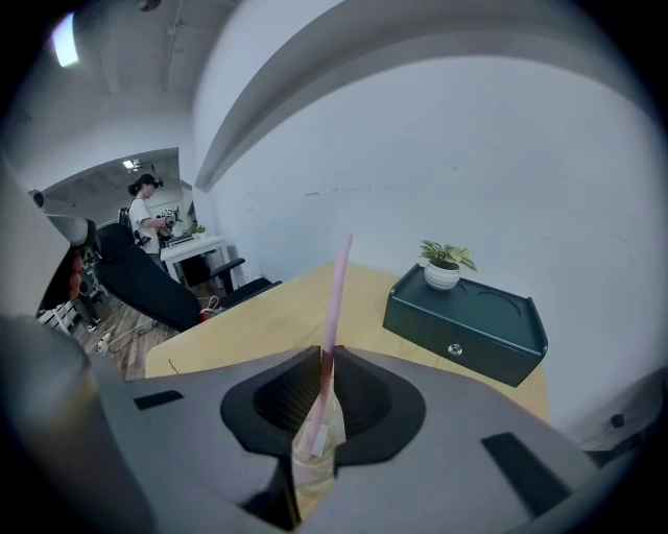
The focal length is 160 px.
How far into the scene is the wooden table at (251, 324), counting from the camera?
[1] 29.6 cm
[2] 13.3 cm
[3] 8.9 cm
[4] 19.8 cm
[1]
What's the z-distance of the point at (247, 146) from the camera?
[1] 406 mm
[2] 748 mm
[2]
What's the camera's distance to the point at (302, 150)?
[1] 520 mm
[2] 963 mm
[1]
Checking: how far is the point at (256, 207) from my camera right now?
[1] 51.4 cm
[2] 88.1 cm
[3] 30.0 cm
[2]
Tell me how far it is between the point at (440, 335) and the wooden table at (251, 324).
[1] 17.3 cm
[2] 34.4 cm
[2]
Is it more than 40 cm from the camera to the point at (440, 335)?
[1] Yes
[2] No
[2]
